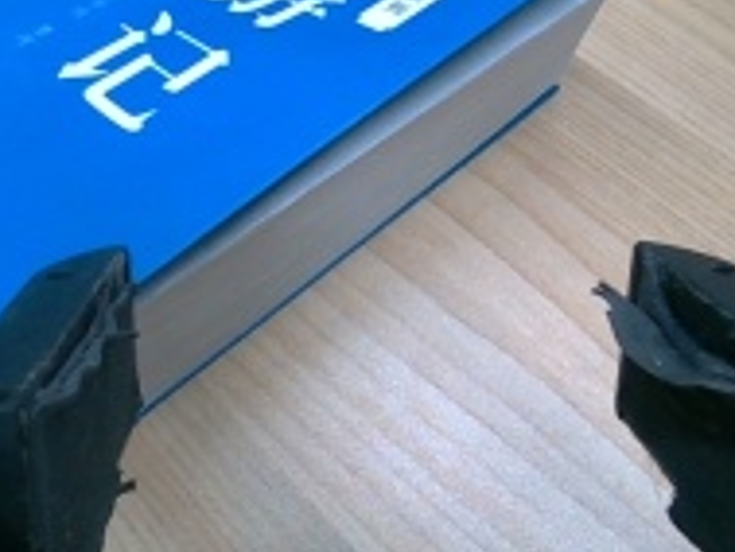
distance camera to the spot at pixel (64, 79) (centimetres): 13.5
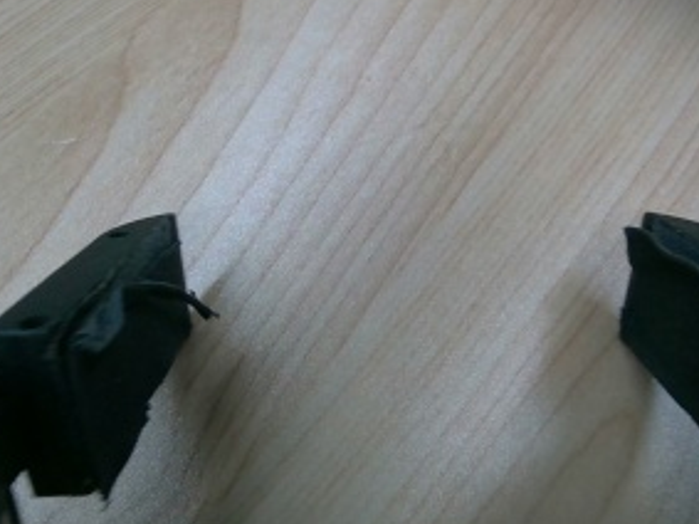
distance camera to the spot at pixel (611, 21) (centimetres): 12.5
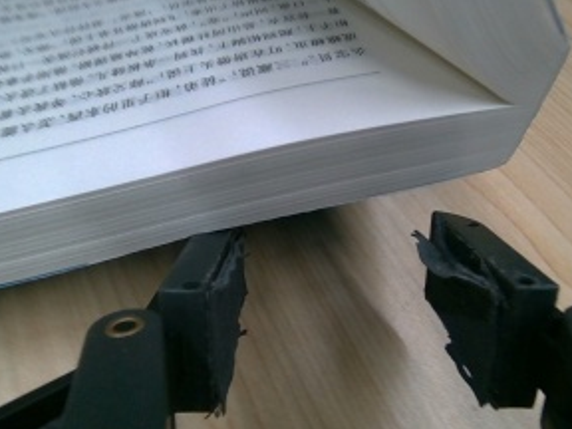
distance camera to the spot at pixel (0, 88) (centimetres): 9.2
